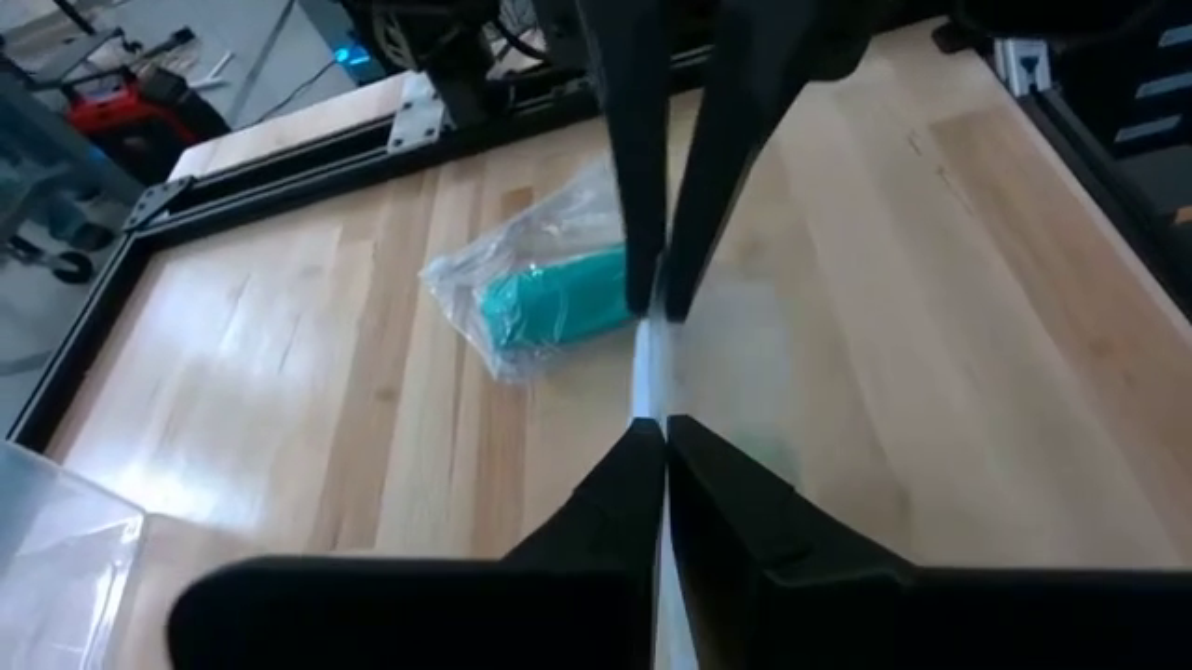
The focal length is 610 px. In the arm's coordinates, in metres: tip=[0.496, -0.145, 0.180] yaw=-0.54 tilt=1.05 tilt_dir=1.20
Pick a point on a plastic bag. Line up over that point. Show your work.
Plastic bag: at (528, 289)
Spot straight below the gripper: (756, 651)
Offset right in the image: about -0.091 m
Offset up in the image: about 0.179 m
Image right, in the arm's axes = (cos(yaw), sin(yaw)) = (cos(-0.54), sin(-0.54)) = (0.858, -0.514)
Image up, in the arm's axes = (-sin(yaw), cos(yaw)) = (0.514, 0.858)
Move = offset right * image right + offset up * image up = -0.091 * (0.858, -0.514) + 0.179 * (0.514, 0.858) = (0.014, 0.200) m
New position = tip + move = (0.496, -0.145) + (0.014, 0.200) = (0.510, 0.055) m
Distance to move = sqrt(0.014^2 + 0.200^2) = 0.200 m
Already lined up (within 0.02 m)? 0.200 >= 0.02, so no
